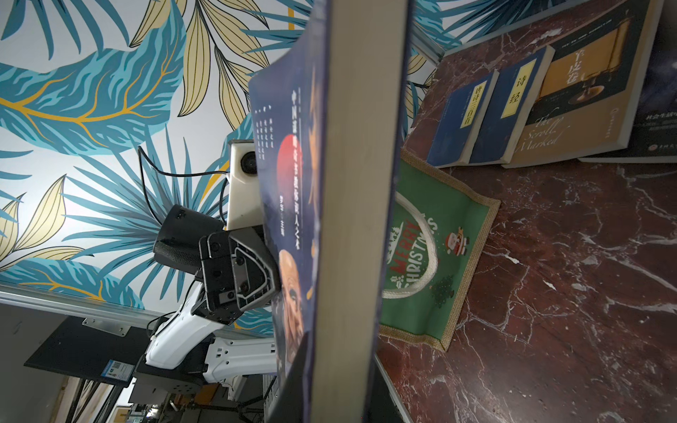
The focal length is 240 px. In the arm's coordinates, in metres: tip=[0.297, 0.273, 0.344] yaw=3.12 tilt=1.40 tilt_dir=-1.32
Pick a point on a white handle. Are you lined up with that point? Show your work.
White handle: pixel (403, 293)
Going straight down, the gripper lands at: (632, 417)
Gap right in the image ≈ -0.124 m
Gap up in the image ≈ 0.128 m
Image right, in the arm's axes = (cos(yaw), sin(yaw)) = (cos(3.12), sin(3.12)) = (-1.000, 0.022)
Image up, in the arm's axes = (-sin(yaw), cos(yaw)) = (-0.022, -1.000)
Move = gap right × image right + gap up × image up = -0.124 × (-1.000, 0.022) + 0.128 × (-0.022, -1.000) = (0.121, -0.131) m
New position = tip + move = (0.297, 0.273) + (0.121, -0.131) = (0.418, 0.142) m
Length of the move = √(0.121² + (-0.131)²) = 0.178 m
Lined up (within 0.02 m)? 0.178 ≥ 0.02, so no
